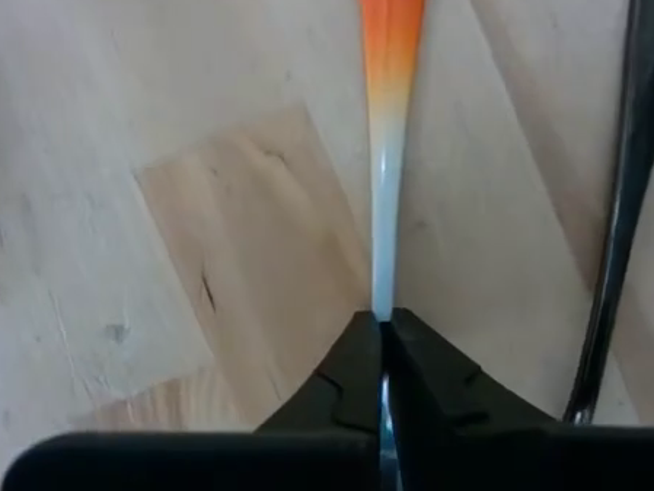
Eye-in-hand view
**Question:** In this picture, how far from the camera is the black utensil located at (622, 185) in millimeters?
**Answer:** 99

**Question:** distance from the black utensil located at (622, 185) to the slim orange-tipped plastic spoon located at (385, 127) in millimeters?
**Answer:** 52

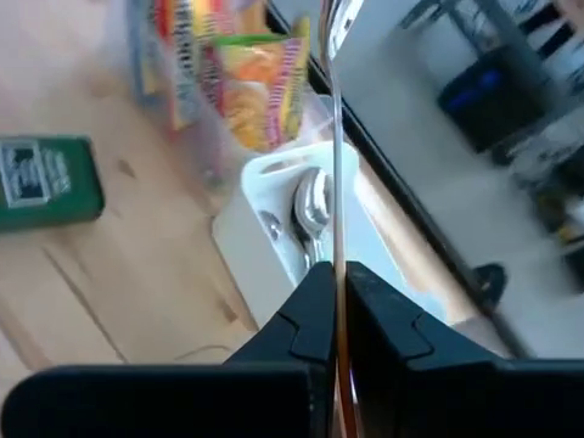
**Question:** In this picture, how far from the camera is point (192, 253) in millimeters?
**Answer:** 331

**Question:** distance from point (140, 130) to point (458, 97) in millimeters?
**Answer:** 2535

